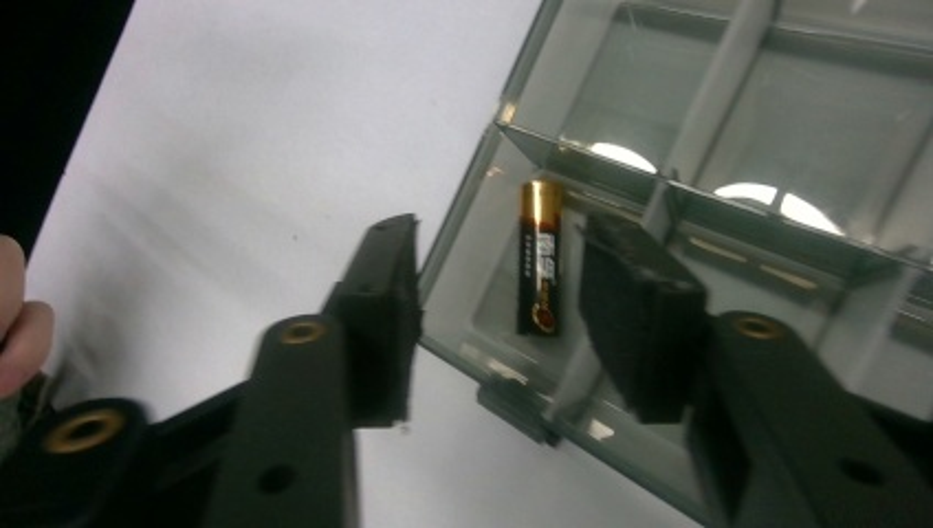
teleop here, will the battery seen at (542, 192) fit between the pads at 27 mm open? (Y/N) Y
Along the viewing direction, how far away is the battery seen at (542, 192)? That's 15.2 cm.
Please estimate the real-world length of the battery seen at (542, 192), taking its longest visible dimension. Around 4.8 cm long.
